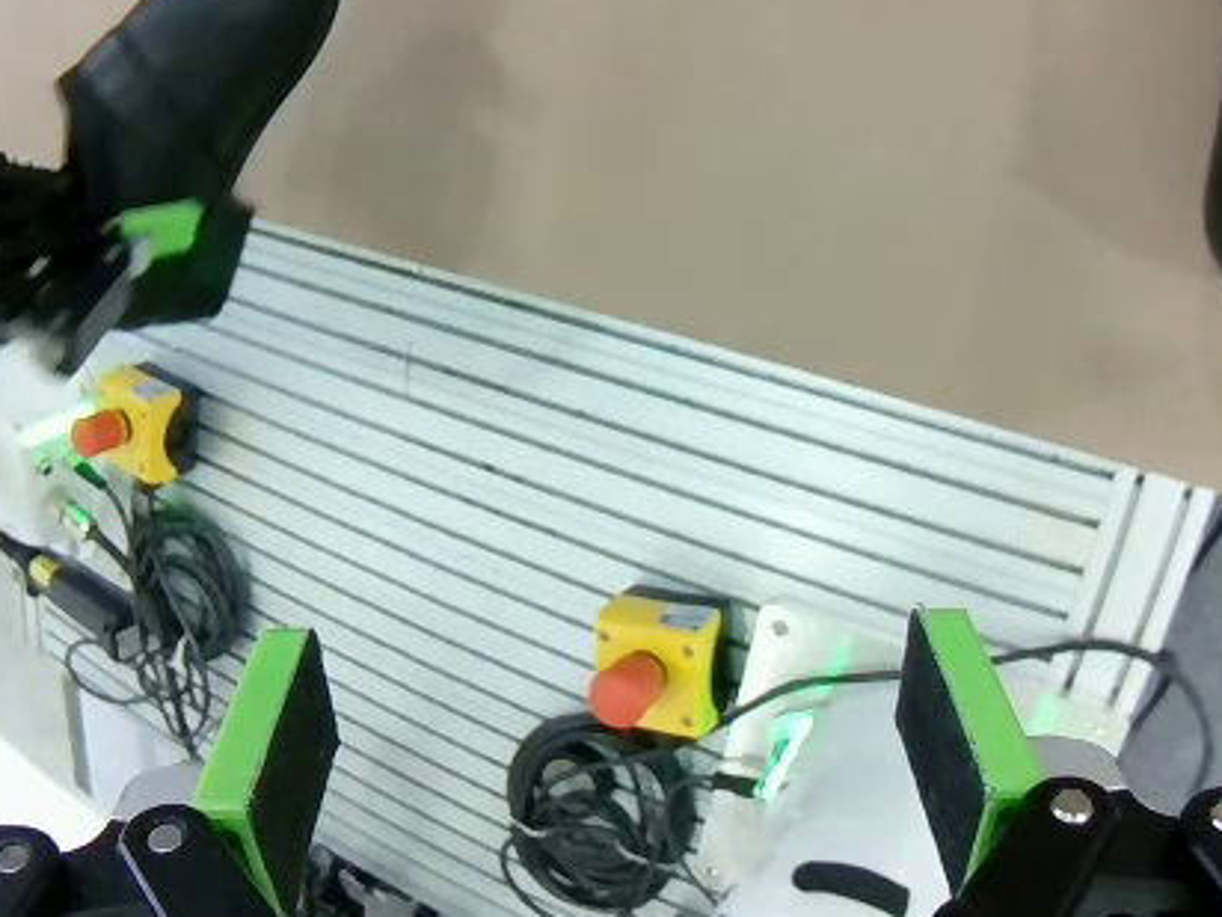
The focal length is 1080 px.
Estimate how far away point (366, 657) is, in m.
0.846
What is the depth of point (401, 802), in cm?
86.4
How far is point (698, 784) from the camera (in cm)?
70.2
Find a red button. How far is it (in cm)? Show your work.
Location: (630, 684)
Opposite edges: (599, 718), (657, 659)
Size in the image = sqrt((657 - 599)^2 + (718 - 659)^2) = 83 px
True size ≈ 5.0 cm
Depth = focal length * true size / size in the image = 1080 * 5.0 / 83 = 65.1 cm
